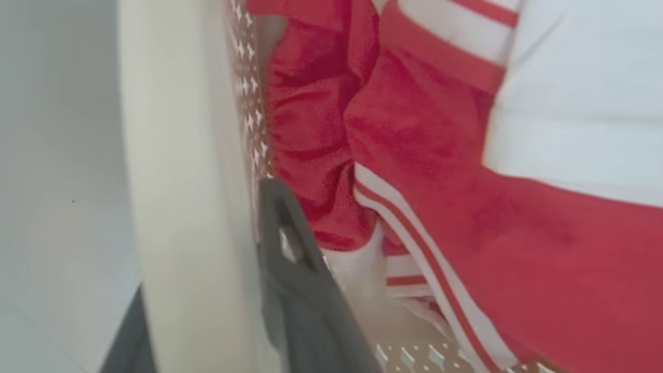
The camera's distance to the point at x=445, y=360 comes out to 21.9cm.
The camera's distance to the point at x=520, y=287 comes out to 15.3cm.
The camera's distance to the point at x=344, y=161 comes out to 17.7cm.
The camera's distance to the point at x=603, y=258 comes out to 14.8cm.
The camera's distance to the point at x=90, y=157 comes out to 20.8cm.
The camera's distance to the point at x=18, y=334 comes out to 22.1cm.
